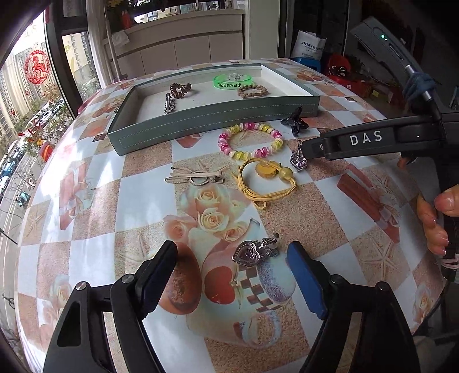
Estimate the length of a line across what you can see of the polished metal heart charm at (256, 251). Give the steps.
Actual size ≈ 1.7 cm
Opposite edges: (253, 240), (260, 263)
Size in pixels = √((260 - 253)² + (263 - 240)²) = 24 px
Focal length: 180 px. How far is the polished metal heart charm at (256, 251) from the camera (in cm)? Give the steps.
Depth = focal length × actual size / size in pixels = 180 × 1.7 / 24 = 12.8 cm
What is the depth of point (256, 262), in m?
0.114
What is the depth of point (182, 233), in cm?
13.2
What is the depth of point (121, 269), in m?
0.113
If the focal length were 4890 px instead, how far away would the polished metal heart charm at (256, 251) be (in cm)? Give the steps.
Depth = focal length × actual size / size in pixels = 4890 × 1.7 / 24 = 346.4 cm
